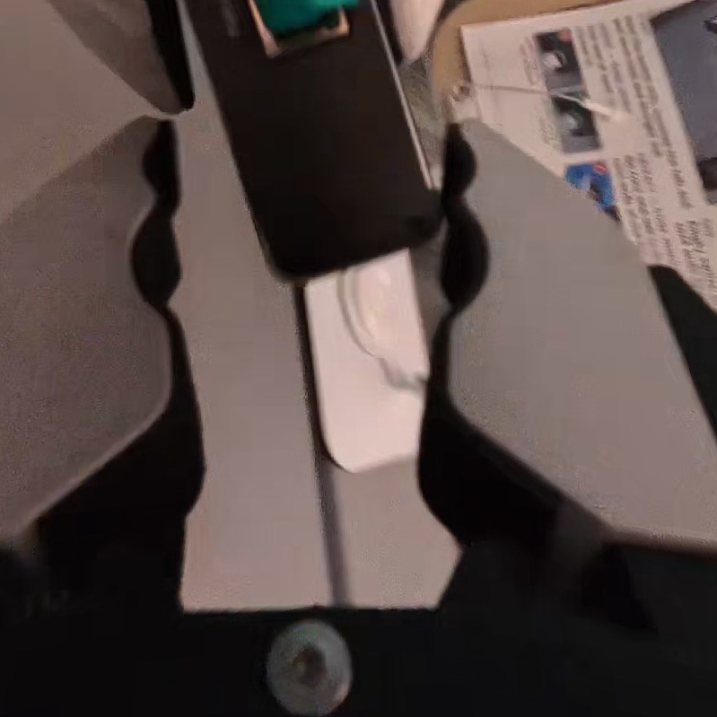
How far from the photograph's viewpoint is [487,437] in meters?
0.076

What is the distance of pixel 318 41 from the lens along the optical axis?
0.097 m

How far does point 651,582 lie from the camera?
6.7 centimetres

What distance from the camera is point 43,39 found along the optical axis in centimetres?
32.1

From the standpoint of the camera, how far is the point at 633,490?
0.073m

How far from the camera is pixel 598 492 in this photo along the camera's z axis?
0.238 feet

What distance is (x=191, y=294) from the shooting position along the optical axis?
1.294 ft

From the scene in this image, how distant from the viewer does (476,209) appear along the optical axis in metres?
0.101
